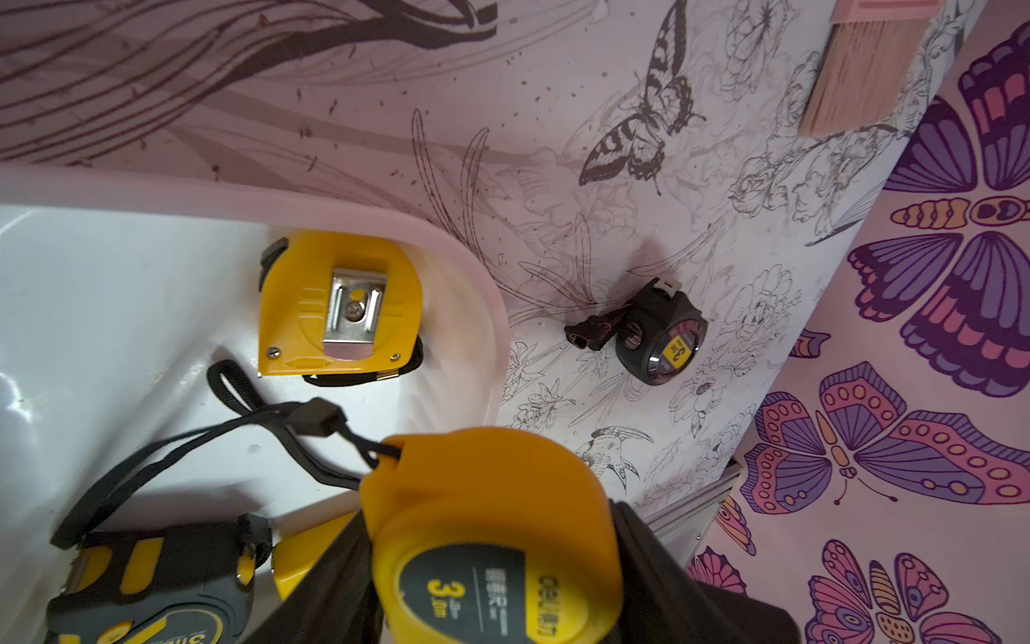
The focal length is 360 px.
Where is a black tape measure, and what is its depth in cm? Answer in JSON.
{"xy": [660, 325], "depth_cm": 22.3}
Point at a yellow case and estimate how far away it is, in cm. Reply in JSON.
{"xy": [484, 495], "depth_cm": 6.8}
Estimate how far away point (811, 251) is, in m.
0.347
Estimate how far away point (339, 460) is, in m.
0.191
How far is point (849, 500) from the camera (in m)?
0.460
